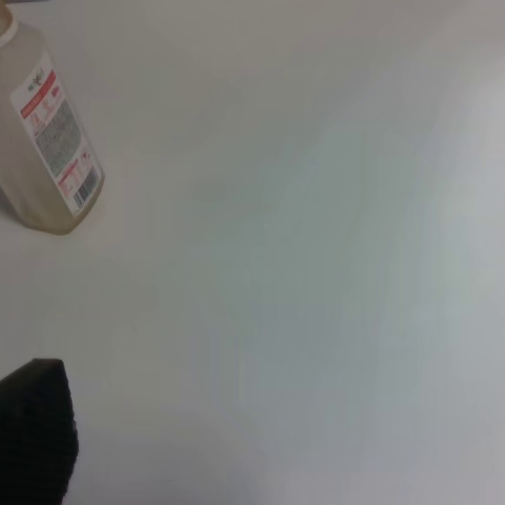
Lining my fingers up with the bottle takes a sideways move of 17.1cm left.
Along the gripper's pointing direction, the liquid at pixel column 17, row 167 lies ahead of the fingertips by 27.3cm.
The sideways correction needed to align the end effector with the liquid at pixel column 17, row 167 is 18.5cm left.
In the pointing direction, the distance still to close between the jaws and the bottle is 27.7cm.
